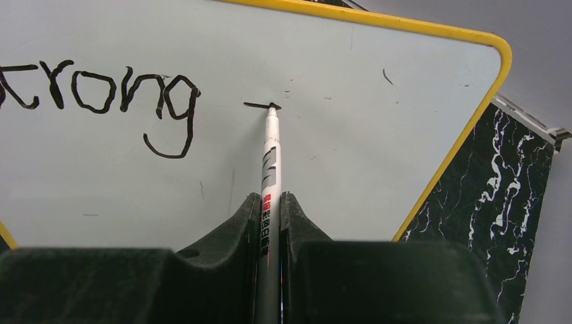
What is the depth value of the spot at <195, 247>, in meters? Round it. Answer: about 0.08 m
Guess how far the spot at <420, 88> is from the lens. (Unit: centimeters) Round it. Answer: about 18 cm
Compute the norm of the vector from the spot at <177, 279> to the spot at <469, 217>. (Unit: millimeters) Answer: about 503 mm
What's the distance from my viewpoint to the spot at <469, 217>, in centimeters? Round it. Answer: about 44 cm
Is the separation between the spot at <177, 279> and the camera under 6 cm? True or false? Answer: true
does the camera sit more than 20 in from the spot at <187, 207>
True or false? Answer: false
